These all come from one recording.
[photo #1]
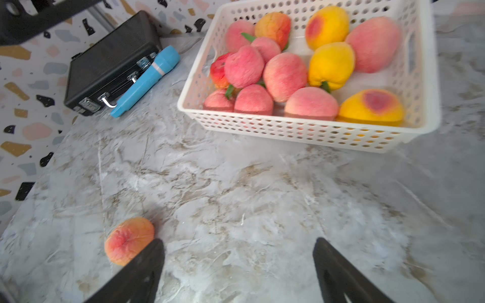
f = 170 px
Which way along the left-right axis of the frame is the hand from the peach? Left.
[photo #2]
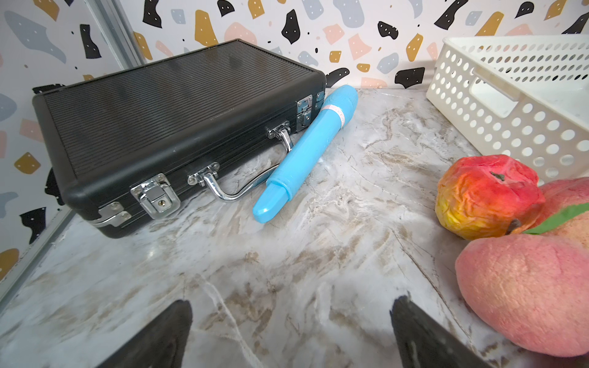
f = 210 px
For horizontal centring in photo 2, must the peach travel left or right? Left.
